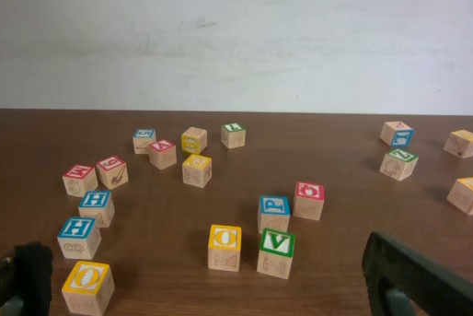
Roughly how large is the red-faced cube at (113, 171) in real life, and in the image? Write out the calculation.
Real span ≈ 3.8 cm
Edges: (99, 177), (126, 166)
Apparent span = √((126 − 99)² + (177 − 166)²) = 29 px
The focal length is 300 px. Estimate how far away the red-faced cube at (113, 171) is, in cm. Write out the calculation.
Depth = focal length × real span / apparent span = 300 × 3.8 / 29 = 39.3 cm
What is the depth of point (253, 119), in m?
0.59
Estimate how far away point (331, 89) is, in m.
0.58
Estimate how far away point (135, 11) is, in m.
0.54
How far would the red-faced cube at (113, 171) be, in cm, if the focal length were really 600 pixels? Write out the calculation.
Depth = focal length × real span / apparent span = 600 × 3.8 / 29 = 78.6 cm
